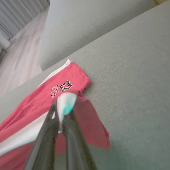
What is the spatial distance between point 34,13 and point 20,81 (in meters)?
2.711

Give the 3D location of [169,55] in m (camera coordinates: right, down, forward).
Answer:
(0.147, -0.050, 0.239)

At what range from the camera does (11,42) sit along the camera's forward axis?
9.893 ft

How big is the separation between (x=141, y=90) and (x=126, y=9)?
39.7 cm

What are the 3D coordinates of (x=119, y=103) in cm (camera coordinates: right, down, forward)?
(6.0, 3.3, 22.2)

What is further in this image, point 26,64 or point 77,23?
point 26,64

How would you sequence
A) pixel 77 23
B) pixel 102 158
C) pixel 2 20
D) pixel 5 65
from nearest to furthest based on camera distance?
pixel 102 158
pixel 77 23
pixel 5 65
pixel 2 20

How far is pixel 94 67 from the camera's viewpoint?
303 millimetres

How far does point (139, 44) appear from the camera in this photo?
288 mm

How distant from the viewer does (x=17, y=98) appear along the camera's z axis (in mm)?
402

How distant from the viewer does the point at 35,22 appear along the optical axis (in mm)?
2757

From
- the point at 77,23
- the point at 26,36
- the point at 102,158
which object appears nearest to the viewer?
the point at 102,158

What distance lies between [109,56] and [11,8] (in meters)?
3.922

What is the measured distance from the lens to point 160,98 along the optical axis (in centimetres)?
20.2

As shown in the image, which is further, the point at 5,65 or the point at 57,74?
the point at 5,65

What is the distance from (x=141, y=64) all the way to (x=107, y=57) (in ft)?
0.260

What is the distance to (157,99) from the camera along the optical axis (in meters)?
0.202

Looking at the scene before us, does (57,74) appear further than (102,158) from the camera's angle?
Yes

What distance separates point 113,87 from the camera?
0.246 meters

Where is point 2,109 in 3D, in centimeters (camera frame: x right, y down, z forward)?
(-33.4, 9.8, 41.3)

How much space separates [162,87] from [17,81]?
1.563m

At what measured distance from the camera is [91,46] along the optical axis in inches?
14.74

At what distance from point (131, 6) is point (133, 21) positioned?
0.169m
